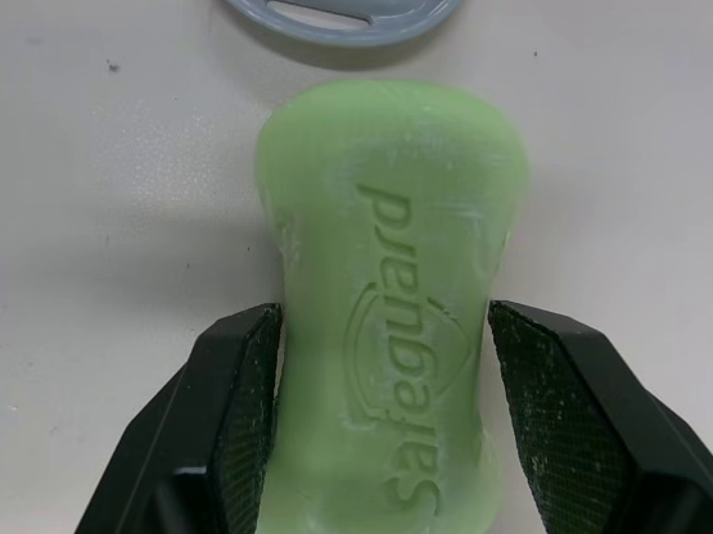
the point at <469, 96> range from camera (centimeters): 9.6
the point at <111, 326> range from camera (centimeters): 9.6
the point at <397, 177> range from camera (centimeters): 8.3
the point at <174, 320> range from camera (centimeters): 9.6
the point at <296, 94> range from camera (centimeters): 9.7
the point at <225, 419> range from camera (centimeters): 6.2
